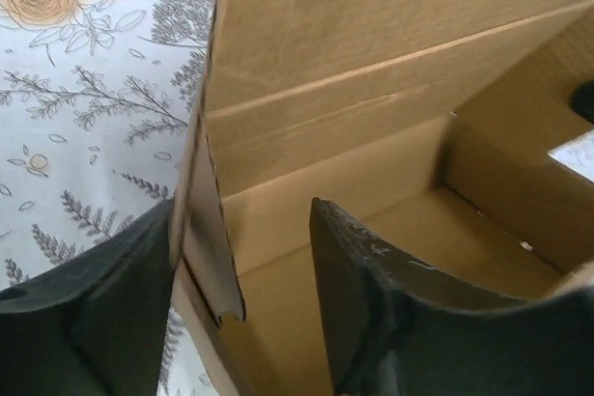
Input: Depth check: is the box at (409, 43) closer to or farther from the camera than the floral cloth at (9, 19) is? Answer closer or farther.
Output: closer
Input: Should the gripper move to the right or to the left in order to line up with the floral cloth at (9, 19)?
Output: left
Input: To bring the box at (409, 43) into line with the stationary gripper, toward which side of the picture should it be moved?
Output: left
